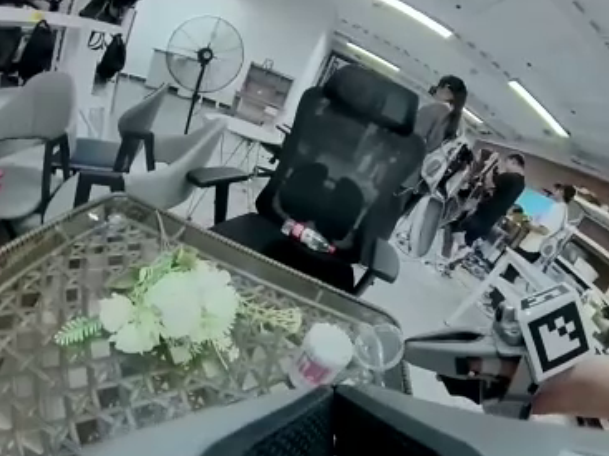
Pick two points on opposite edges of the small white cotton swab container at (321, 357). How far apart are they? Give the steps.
Physical span ≈ 5.5 cm
Opposite edges: (299, 348), (345, 371)
Span in pixels = √((345 − 299)² + (371 − 348)²) = 51 px
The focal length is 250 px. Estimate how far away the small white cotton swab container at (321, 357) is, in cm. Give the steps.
Distance from the camera = focal length × physical span ÷ span in pixels = 250 × 5.5 ÷ 51 = 27.0 cm
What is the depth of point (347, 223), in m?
0.96
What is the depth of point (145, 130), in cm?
81.1
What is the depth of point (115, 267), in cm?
29.3
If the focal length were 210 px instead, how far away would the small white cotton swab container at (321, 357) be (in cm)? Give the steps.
Distance from the camera = focal length × physical span ÷ span in pixels = 210 × 5.5 ÷ 51 = 22.6 cm
